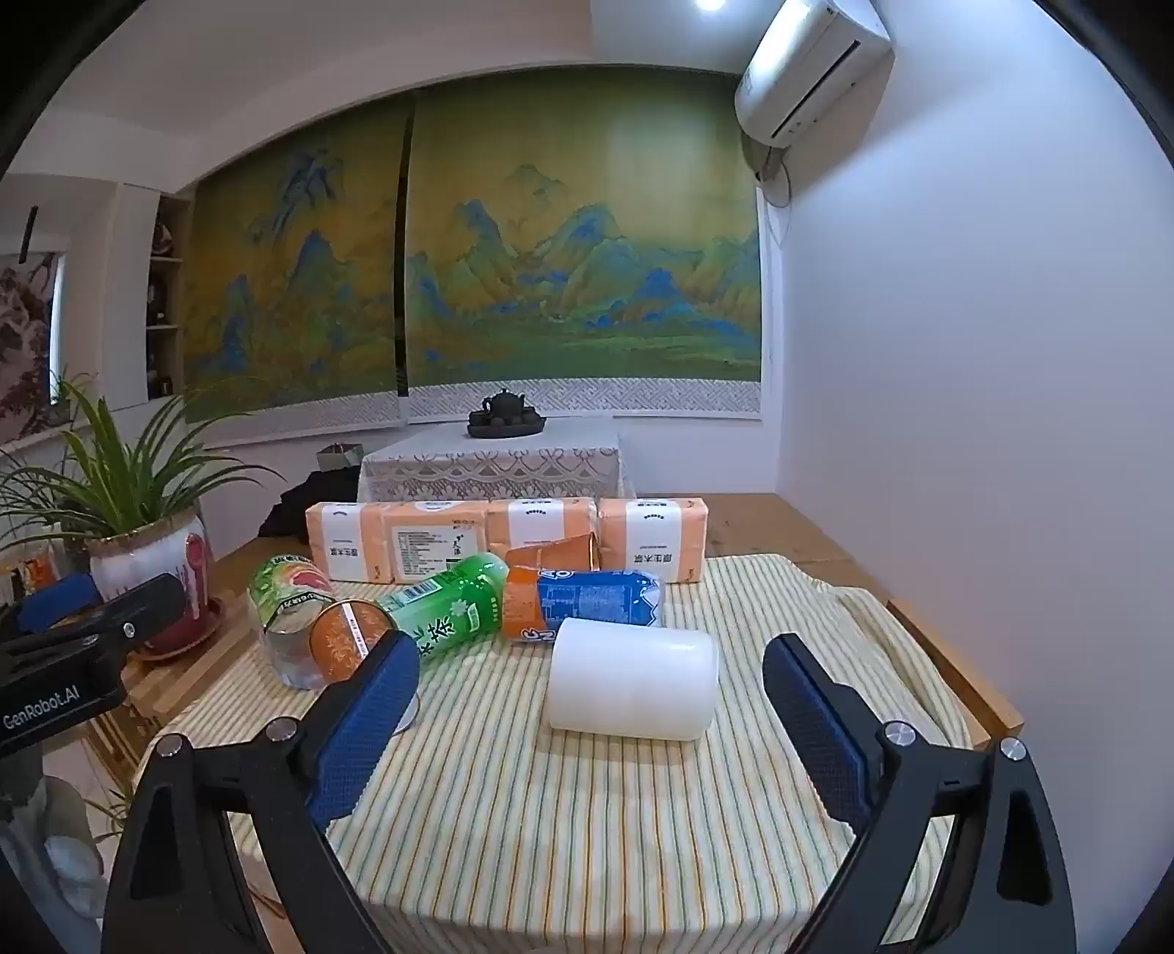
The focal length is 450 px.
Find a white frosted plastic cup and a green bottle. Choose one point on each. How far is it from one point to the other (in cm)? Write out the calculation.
White frosted plastic cup: pixel (617, 680), depth ≈ 24.3 cm
Green bottle: pixel (454, 607), depth ≈ 34.4 cm
Gap in the image plane ≈ 12.4 cm
Depth gap = 34.4 − 24.3 = 10.1 cm
Straight-line distance = √(gap in the image plane² + depth gap²) = √(12.4² + 10.1²) = 16.0 cm
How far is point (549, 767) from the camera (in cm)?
24.5
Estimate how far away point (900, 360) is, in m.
0.920
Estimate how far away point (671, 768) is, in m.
0.242
